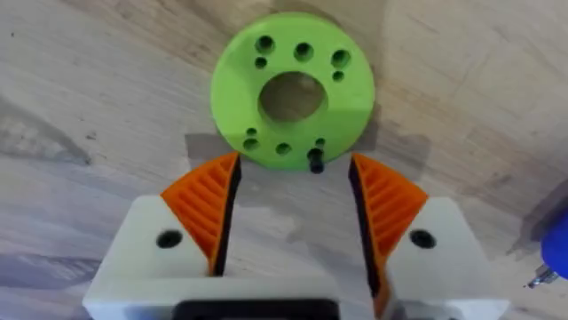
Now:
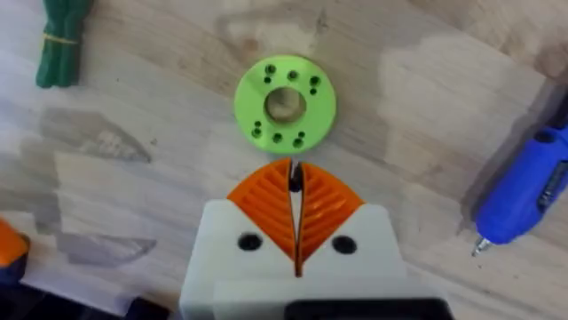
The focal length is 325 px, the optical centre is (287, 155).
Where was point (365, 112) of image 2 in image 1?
[420, 100]
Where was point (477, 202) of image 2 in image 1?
[546, 219]
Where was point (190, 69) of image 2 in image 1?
[140, 22]
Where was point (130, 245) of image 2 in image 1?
[76, 265]
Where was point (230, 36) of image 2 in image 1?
out of view
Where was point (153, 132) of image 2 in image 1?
[89, 121]
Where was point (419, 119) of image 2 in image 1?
[497, 112]
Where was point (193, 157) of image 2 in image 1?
[156, 159]
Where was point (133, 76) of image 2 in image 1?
[41, 29]
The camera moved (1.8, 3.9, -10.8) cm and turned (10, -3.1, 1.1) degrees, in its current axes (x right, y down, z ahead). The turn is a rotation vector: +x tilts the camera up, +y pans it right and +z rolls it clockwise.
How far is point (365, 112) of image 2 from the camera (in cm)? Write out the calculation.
Same point in image 1: (420, 100)
Lens distortion: small
Without the rotation = (420, 100) rotated by (-10, 3.1, -1.1) degrees = (438, 154)
Parallax in x = 438 − 365 = 73 px
Pixels from centre = 438 − 287 = 151 px
Depth = (focal length × move right − pixels from centre × move ahead) ÷ parallax = (325 × 1.8 − 151 × (-10.8)) ÷ 73 = (585 − (-1630.8)) ÷ 73 = 2215.8 ÷ 73 = 30.4 cm
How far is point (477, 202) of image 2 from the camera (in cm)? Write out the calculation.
Same point in image 1: (546, 219)
Lens distortion: small
Without the rotation = (546, 219) rotated by (-10, 3.1, -1.1) degrees = (593, 280)
Parallax in x = 593 − 477 = 116 px
Pixels from centre = 593 − 287 = 306 px
Depth = (focal length × move right − pixels from centre × move ahead) ÷ parallax = (325 × 1.8 − 306 × (-10.8)) ÷ 116 = (585 − (-3304.8)) ÷ 116 = 3889.8 ÷ 116 = 33.5 cm
